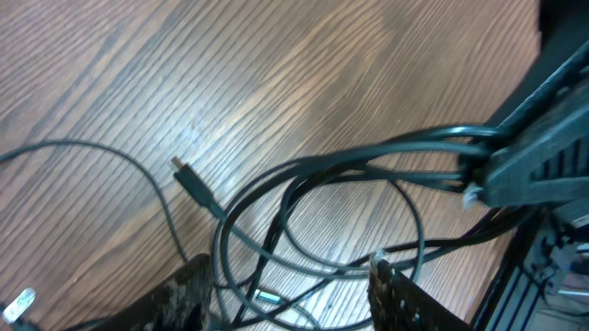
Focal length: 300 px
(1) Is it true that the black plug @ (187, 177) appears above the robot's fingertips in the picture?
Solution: Yes.
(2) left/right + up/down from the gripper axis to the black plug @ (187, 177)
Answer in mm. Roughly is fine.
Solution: 95 mm left, 53 mm down.
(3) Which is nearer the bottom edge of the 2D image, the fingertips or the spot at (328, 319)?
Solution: The spot at (328, 319).
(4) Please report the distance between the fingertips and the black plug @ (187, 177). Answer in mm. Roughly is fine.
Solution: 193 mm.
